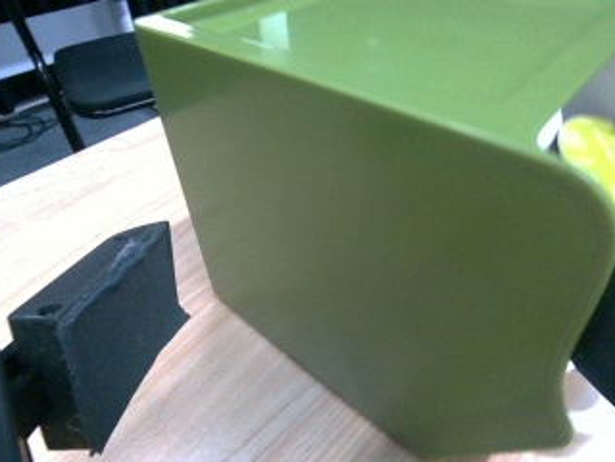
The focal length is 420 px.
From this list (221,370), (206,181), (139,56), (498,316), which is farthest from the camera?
(139,56)

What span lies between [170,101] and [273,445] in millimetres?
128

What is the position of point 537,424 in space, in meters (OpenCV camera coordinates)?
(0.052, 0.044, 0.093)

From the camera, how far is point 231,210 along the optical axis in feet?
0.474

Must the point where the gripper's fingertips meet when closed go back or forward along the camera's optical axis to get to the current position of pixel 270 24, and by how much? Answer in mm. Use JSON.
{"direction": "forward", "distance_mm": 21}

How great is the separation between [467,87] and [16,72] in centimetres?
194.2

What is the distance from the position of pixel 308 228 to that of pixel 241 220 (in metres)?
0.035

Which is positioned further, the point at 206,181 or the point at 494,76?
the point at 206,181

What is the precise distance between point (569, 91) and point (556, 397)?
6.2 centimetres

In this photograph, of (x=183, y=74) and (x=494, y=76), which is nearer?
(x=494, y=76)

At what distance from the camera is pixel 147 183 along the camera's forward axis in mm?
287

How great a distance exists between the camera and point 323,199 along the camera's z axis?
10.5cm

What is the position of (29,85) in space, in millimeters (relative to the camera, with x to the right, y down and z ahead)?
(-1121, -586, 1703)

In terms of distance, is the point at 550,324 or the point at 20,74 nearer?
the point at 550,324

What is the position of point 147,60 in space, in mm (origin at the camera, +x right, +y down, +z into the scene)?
(-51, -54, 133)

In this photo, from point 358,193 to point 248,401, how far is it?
4.46 inches

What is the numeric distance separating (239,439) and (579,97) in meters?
0.193

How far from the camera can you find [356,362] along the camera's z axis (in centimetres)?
13.9

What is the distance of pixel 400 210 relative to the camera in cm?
8.8

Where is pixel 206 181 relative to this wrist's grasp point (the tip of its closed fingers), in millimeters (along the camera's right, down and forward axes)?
(-48, -25, 34)

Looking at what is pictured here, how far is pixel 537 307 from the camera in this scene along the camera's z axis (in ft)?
0.249

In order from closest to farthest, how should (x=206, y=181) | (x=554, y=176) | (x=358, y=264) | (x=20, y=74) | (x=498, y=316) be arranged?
(x=554, y=176)
(x=498, y=316)
(x=358, y=264)
(x=206, y=181)
(x=20, y=74)

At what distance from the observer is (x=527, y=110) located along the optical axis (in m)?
0.073

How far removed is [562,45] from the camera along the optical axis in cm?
10.1

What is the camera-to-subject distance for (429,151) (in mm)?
76

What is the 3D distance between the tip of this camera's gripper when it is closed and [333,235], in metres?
0.009

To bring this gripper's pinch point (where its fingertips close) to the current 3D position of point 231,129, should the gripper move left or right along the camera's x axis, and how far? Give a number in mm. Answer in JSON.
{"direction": "left", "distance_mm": 34}
